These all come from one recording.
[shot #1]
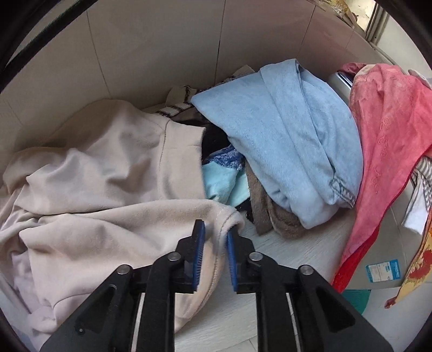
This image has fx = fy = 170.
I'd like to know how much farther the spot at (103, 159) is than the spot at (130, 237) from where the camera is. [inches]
1.6 in

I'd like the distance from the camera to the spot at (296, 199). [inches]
5.8 in

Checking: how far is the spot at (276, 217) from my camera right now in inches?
7.2 in

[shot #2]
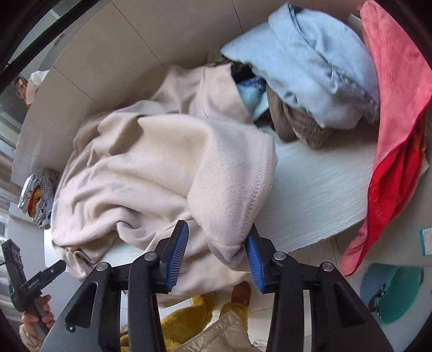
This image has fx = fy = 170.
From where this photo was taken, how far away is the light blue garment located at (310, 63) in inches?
4.5 in

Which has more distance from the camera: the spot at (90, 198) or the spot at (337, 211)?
The spot at (90, 198)

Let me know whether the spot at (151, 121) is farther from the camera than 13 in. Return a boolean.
False

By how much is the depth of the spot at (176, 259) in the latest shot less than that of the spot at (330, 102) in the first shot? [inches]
2.2 in

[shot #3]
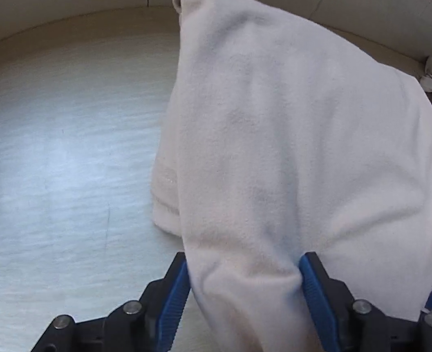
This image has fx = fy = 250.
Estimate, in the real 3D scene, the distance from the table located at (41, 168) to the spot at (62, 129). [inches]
1.2 in

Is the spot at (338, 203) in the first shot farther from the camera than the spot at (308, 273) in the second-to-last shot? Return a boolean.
True

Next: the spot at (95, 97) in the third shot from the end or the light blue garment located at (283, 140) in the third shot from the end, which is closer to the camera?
The light blue garment located at (283, 140) in the third shot from the end

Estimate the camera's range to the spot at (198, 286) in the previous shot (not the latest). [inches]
5.9 in

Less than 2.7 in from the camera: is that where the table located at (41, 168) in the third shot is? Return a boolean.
False

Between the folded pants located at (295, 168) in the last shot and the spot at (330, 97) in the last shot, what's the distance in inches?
2.2 in

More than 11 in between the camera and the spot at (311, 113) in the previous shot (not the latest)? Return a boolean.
False

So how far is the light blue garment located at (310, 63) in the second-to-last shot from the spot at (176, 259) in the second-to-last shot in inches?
8.0 in

